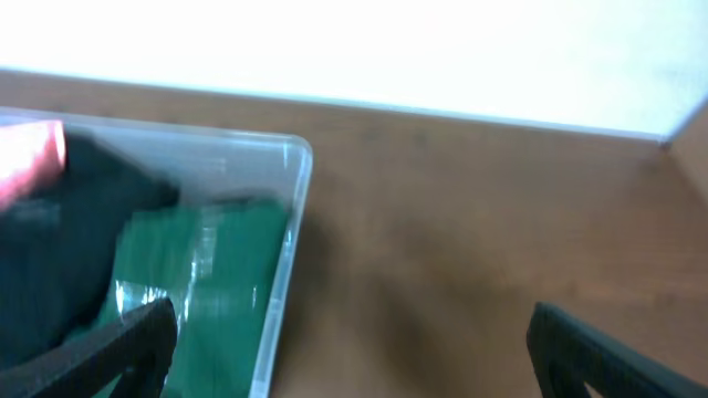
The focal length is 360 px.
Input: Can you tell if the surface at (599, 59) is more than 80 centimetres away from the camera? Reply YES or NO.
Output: NO
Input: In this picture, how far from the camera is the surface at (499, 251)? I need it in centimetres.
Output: 48.2 centimetres
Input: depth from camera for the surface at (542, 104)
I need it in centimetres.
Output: 62.3 centimetres
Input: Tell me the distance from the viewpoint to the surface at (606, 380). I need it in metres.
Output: 0.067 metres
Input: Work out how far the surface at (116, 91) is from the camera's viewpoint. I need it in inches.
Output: 26.3 inches
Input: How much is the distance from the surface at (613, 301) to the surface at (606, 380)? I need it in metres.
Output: 0.476 metres
